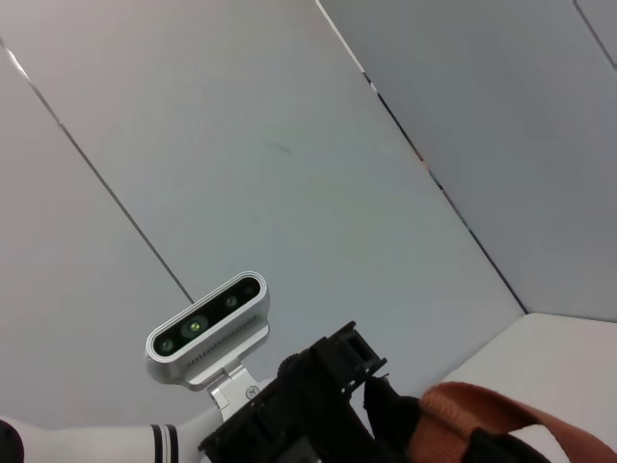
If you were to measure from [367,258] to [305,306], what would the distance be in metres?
0.128

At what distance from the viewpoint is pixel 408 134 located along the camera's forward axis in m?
0.945

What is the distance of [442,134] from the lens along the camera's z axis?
34.39 inches

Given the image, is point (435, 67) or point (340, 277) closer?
point (435, 67)

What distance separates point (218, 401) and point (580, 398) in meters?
0.471

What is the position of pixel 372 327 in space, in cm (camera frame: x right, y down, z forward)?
(9.3, 15.3, 94.6)

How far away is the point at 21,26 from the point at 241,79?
0.315m

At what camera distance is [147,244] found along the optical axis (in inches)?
34.06

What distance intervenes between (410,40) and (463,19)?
0.363ft

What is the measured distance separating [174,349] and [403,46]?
22.84 inches

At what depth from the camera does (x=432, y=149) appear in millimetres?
914

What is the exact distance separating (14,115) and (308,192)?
43.4 centimetres

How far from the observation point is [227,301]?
449mm

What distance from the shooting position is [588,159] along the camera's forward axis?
67.3 cm

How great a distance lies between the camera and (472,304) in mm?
987

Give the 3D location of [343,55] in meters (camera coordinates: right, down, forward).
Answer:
(0.046, -0.287, 0.947)

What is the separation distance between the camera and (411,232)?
0.966 m

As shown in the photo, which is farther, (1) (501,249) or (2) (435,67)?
(1) (501,249)

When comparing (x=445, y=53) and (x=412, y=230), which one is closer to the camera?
(x=445, y=53)

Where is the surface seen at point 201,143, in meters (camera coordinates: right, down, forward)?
(-0.172, -0.136, 0.888)

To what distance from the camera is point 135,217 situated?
86.3 centimetres
